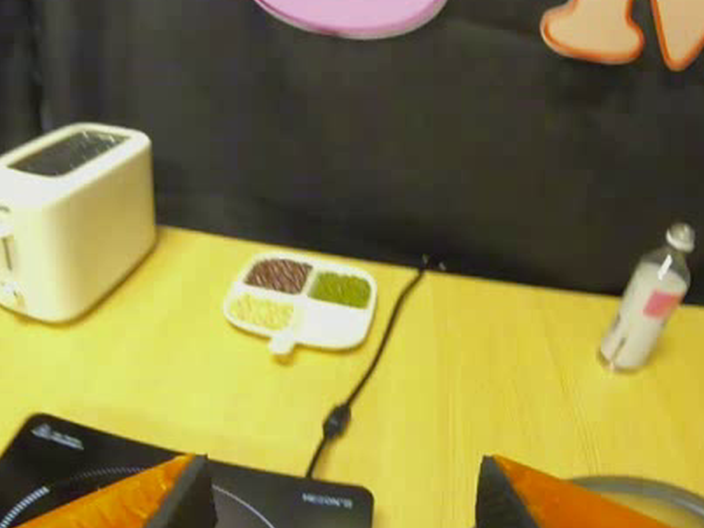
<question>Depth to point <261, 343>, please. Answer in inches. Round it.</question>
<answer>22 in</answer>
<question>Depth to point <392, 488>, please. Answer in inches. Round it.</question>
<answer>16 in</answer>
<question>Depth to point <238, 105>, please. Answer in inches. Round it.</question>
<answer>26 in</answer>
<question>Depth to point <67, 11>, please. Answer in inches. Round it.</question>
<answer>24 in</answer>
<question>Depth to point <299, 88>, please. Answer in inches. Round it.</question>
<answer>25 in</answer>
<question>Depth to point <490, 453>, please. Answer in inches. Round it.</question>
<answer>18 in</answer>
